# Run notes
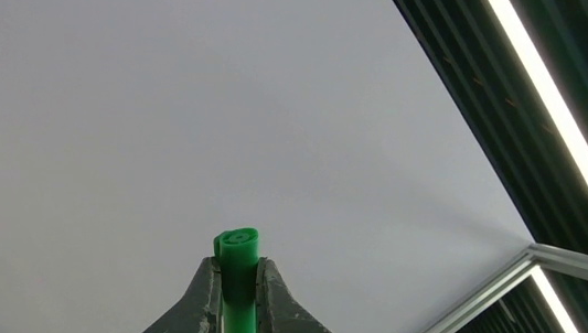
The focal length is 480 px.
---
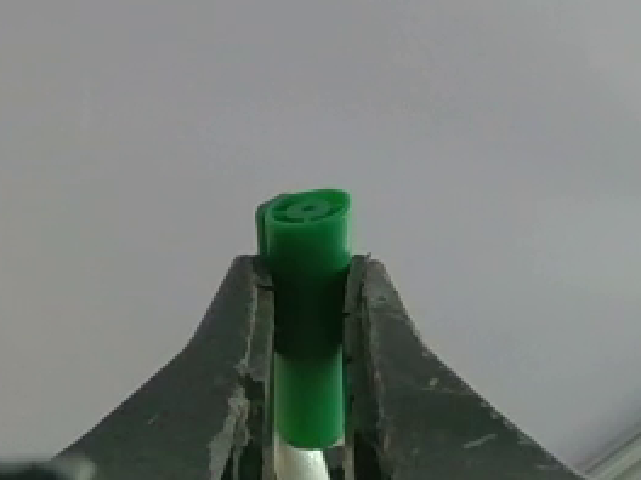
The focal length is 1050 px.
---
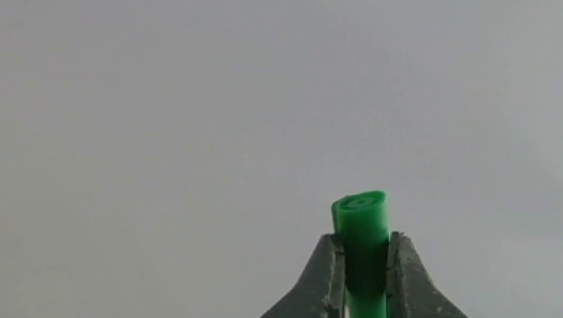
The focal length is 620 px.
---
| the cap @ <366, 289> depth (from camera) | 14.2 centimeters. |
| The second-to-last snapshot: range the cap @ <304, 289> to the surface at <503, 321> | 77.8 centimeters. |
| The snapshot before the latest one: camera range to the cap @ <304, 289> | 14.2 centimeters. |
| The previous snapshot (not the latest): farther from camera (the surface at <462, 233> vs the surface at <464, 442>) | The surface at <462, 233>. |
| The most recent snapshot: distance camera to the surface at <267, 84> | 79.2 centimeters. |
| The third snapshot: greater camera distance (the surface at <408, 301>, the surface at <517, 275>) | The surface at <517, 275>. |
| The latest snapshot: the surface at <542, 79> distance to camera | 81.0 centimeters. |
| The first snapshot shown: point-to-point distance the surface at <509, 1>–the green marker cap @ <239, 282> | 250.1 centimeters. |
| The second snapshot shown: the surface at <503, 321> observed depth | 90.1 centimeters. |
